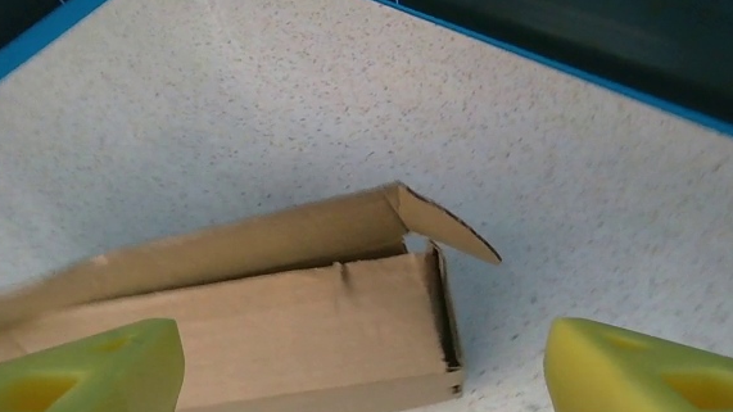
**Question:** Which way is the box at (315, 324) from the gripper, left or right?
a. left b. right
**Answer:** a.

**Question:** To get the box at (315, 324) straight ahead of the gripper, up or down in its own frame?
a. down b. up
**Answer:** a.

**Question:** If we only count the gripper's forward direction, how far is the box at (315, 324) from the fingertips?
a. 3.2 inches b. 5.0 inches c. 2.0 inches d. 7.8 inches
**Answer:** a.

